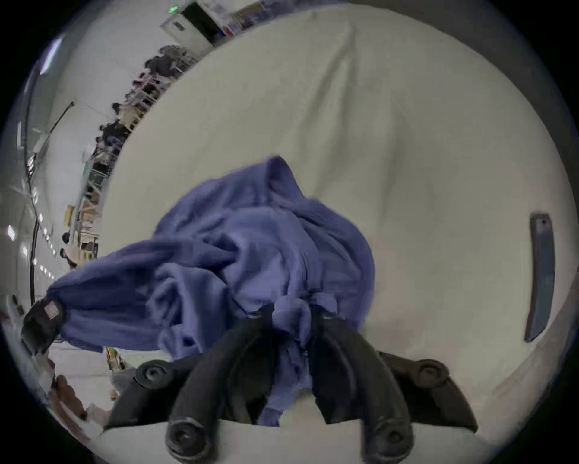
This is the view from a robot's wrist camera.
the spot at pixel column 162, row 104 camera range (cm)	49.8
